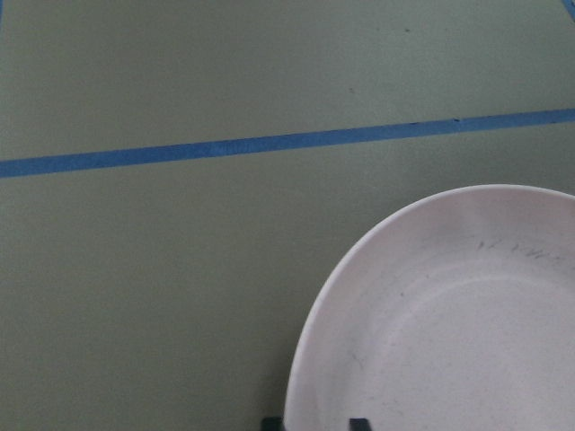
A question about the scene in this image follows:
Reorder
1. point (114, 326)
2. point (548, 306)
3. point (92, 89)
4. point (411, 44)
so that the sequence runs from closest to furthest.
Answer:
point (114, 326)
point (548, 306)
point (92, 89)
point (411, 44)

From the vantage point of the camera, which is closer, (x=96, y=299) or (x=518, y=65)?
(x=96, y=299)

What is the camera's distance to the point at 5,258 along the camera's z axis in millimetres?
192

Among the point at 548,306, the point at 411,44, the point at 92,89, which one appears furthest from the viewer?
the point at 411,44

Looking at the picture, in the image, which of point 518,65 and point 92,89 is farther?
point 518,65

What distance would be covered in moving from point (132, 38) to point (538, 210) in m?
0.247

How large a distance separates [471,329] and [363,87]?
15.3 centimetres

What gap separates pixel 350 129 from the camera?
0.806 ft

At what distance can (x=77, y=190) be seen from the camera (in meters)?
0.210

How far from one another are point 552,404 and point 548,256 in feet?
0.228

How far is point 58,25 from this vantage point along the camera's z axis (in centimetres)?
25.2

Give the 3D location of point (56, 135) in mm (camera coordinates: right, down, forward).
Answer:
(-123, -44, 221)

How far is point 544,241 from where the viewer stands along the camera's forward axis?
20.8 centimetres

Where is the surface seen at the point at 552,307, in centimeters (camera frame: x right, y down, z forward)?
(13.1, 4.4, 20.7)

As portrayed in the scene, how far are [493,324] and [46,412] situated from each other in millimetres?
202

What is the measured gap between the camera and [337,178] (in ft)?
0.758

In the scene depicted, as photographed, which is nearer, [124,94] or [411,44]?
[124,94]

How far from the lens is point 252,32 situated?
0.268 meters

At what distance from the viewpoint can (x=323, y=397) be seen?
0.566 feet

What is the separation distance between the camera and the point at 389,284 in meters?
0.196

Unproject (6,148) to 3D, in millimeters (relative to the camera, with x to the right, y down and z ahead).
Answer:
(-145, -36, 215)

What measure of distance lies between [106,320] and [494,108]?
10.03 inches

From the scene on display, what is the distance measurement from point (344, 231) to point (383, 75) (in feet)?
0.371
